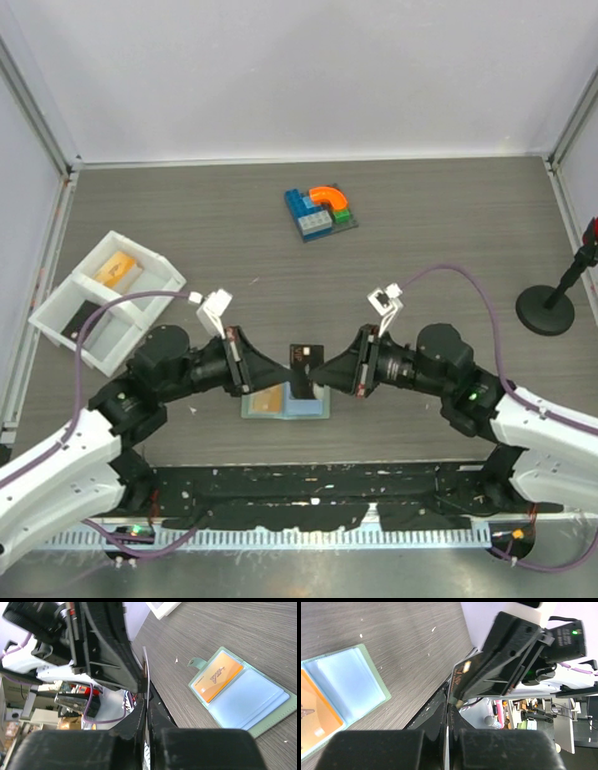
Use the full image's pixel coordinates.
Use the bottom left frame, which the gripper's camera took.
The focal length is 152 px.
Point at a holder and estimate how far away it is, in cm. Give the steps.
Position in the image: (245, 696)
Opposite edges: (188, 664), (276, 723)
Size in pixels = sqrt((276 - 188)^2 + (723 - 664)^2) = 106 px
True size ≈ 17.4 cm
Distance from the camera = focal length * true size / size in pixels = 152 * 17.4 / 106 = 25.0 cm
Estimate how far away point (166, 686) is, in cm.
40.4
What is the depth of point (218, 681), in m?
0.272
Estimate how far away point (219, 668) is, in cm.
27.8
